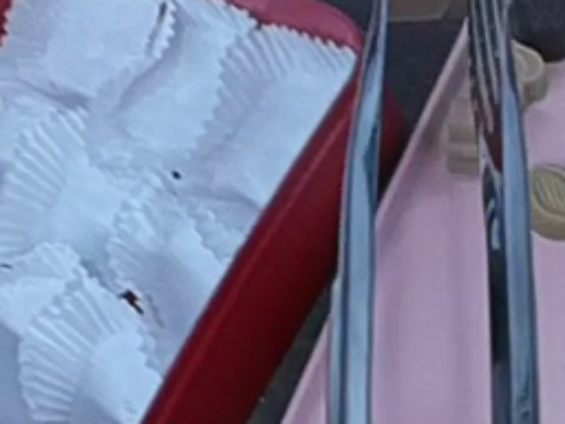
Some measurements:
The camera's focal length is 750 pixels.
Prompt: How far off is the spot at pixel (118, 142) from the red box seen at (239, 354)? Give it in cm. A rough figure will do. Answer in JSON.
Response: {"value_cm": 11}

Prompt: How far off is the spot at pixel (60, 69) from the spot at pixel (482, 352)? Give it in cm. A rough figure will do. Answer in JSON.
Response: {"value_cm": 22}

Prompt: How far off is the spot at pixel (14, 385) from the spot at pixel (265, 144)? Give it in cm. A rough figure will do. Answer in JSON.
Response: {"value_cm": 13}

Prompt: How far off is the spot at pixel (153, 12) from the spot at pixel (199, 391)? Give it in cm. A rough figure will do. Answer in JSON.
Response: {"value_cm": 16}

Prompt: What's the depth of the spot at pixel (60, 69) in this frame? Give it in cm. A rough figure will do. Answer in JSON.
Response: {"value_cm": 32}

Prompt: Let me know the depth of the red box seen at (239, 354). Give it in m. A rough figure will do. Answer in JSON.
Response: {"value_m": 0.23}

